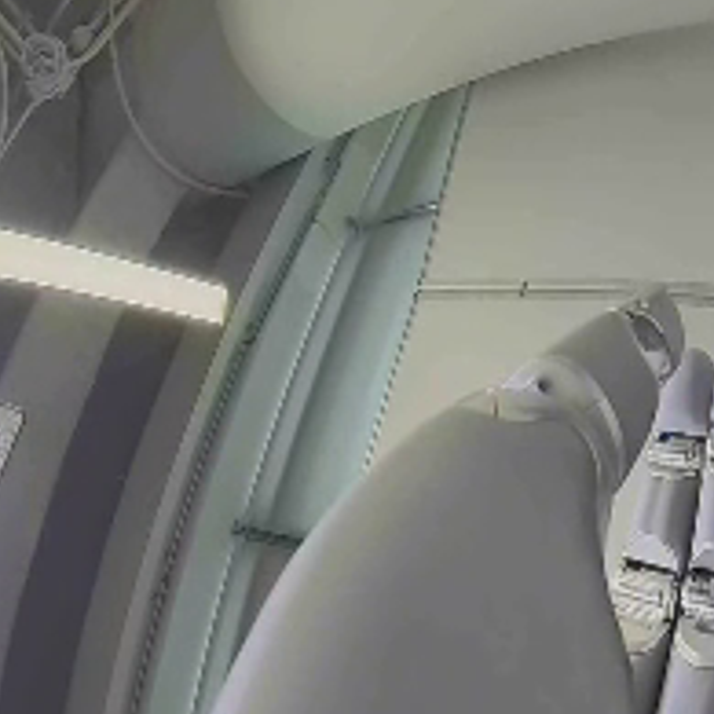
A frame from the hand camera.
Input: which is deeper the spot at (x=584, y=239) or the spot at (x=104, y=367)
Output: spot at (x=104, y=367)
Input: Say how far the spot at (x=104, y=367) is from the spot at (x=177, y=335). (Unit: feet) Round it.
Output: 1
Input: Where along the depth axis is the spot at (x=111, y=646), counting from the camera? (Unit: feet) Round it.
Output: 5
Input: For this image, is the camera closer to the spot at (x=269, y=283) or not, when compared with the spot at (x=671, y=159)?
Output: No.
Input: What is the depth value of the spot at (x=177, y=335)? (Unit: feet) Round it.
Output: 7
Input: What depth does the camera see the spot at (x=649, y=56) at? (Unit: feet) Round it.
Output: 5
